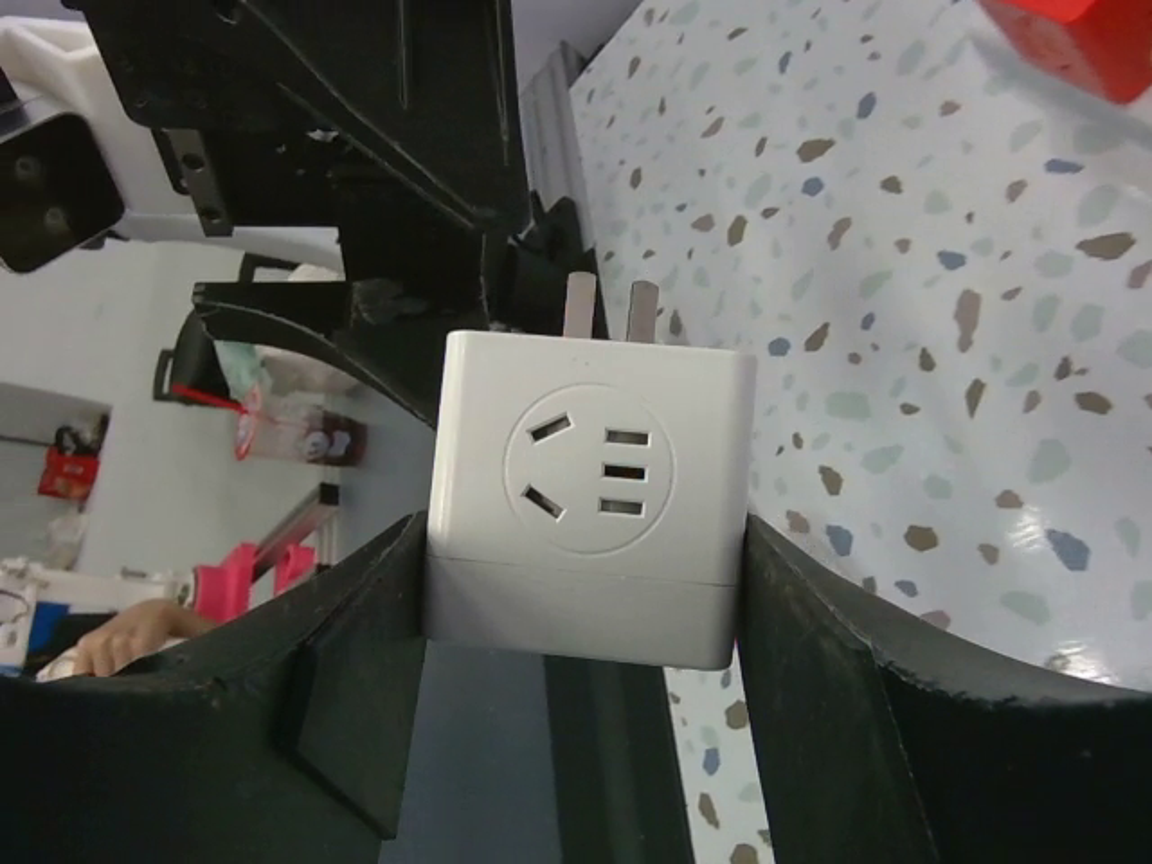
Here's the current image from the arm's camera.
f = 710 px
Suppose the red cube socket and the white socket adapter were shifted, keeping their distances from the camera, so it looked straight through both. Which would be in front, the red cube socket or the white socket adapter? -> The white socket adapter
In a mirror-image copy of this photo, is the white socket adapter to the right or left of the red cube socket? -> Right
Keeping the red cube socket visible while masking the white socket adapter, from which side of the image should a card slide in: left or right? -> Left
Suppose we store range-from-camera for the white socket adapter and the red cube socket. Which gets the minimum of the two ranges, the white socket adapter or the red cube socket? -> The white socket adapter
